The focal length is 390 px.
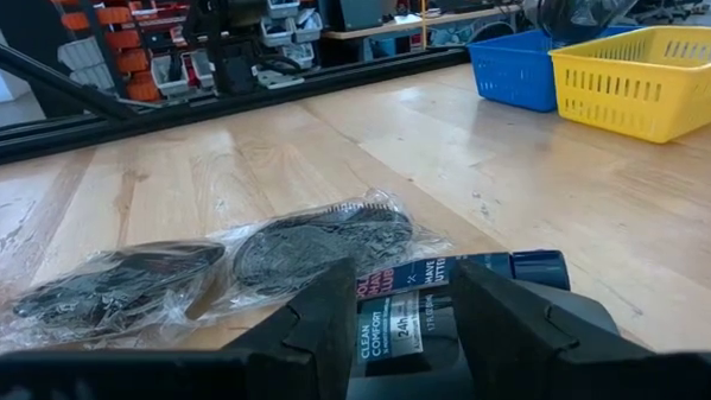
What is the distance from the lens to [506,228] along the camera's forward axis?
205mm

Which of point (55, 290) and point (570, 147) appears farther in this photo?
point (570, 147)

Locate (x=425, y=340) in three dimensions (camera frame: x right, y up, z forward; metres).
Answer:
(0.019, -0.038, 0.104)

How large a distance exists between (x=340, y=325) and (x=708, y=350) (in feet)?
0.440

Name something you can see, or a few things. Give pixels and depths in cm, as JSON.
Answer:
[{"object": "dark blue bottle", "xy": [411, 310], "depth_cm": 11.2}]

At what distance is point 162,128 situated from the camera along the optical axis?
0.477 metres

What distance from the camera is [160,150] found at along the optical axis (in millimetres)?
409

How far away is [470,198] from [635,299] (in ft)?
0.345

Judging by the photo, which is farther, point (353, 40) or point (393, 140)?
point (353, 40)

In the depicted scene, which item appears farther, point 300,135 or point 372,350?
point 300,135

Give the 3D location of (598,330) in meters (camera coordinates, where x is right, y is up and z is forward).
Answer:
(0.041, -0.022, 0.063)

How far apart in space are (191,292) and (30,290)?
100 millimetres

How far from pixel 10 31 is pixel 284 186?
2.868m

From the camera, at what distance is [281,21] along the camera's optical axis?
207.7 cm

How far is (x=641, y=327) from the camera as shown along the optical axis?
0.138 meters

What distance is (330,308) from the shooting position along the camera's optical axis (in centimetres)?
7.4

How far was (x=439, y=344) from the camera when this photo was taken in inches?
4.03

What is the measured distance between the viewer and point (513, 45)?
440 millimetres
